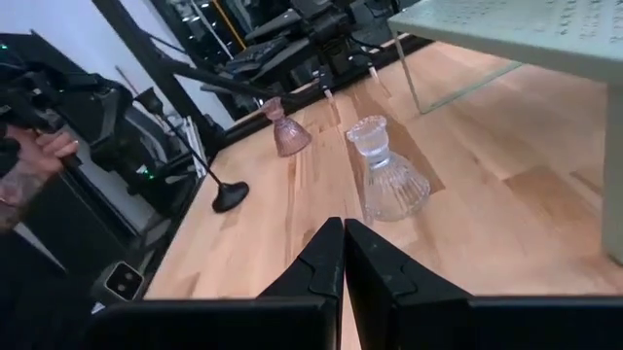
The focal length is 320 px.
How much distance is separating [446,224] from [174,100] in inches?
26.15

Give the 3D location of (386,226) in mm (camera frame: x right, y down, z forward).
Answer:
(70, 51, 318)

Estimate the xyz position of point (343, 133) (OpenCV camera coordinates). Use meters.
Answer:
(0.044, -0.070, 0.532)

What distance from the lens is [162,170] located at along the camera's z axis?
83.7 cm

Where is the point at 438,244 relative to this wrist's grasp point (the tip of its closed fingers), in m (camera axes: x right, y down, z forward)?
(0.094, 0.041, 0.163)

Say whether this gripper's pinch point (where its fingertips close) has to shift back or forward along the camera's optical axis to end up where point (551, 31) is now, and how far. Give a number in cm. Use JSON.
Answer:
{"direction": "forward", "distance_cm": 6.4}

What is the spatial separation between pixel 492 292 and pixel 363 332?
0.18 m

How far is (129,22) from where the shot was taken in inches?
25.50

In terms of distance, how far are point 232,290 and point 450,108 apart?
0.37 meters

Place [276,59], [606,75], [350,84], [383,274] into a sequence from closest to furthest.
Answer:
1. [383,274]
2. [606,75]
3. [350,84]
4. [276,59]

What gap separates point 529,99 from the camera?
14.50 inches

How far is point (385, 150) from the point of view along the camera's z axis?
306 mm

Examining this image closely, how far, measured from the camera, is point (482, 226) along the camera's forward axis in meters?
0.27

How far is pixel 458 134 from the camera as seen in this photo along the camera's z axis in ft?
1.25

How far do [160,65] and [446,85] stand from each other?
23.31 inches

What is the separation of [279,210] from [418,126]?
224mm

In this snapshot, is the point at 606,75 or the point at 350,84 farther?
the point at 350,84

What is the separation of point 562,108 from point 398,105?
23.0 centimetres

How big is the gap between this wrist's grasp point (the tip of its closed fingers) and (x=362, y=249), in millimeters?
30

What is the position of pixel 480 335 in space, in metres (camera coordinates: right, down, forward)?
(0.019, 0.018, 0.036)

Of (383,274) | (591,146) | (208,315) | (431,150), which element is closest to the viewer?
(208,315)

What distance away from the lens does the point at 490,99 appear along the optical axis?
0.41m

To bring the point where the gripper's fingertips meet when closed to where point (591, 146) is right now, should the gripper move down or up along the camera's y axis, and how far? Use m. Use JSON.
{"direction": "up", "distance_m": 0.044}

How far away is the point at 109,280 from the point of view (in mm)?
404

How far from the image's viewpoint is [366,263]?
74mm

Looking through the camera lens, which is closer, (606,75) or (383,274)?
(383,274)

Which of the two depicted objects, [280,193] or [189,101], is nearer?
[280,193]
